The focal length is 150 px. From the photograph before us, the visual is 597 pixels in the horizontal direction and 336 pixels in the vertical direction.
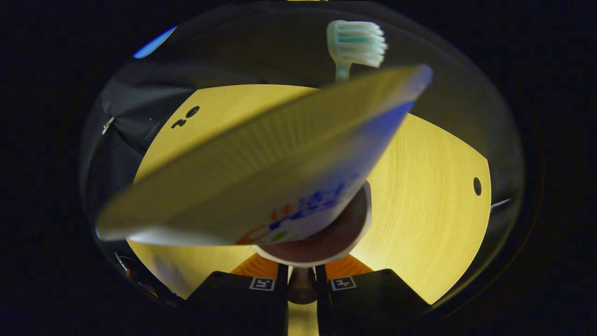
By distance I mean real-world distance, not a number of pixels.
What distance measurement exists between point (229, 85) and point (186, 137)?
24.2 centimetres

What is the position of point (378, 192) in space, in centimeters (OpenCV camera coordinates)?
(12.3, 3.6, 20.5)

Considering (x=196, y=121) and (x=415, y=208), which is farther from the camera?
(x=196, y=121)

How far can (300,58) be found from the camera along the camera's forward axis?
0.210m

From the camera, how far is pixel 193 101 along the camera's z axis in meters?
0.385

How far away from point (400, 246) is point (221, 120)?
1.520 ft

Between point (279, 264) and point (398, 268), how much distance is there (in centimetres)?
20.1

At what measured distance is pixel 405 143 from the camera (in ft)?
0.768

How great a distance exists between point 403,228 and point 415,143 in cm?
18.9

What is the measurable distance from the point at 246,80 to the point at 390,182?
45.0cm

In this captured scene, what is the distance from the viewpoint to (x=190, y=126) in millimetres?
324

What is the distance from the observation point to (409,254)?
0.498ft

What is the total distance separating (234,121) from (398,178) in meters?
0.358

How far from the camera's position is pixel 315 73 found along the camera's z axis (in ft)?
0.833

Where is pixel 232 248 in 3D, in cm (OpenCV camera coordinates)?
(-10.6, 13.7, 19.0)

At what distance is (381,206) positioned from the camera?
0.642 ft

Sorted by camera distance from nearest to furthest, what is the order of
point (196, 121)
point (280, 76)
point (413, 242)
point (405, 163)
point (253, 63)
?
point (413, 242) → point (405, 163) → point (253, 63) → point (280, 76) → point (196, 121)

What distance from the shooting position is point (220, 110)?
1.085 ft

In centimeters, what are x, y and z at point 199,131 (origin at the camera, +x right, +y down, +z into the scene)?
(-25.2, -11.6, 30.7)

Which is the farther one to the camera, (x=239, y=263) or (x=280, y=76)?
(x=280, y=76)

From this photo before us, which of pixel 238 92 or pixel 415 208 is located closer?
pixel 415 208

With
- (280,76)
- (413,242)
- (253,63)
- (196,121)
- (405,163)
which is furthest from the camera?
(196,121)

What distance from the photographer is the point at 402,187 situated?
0.659 feet
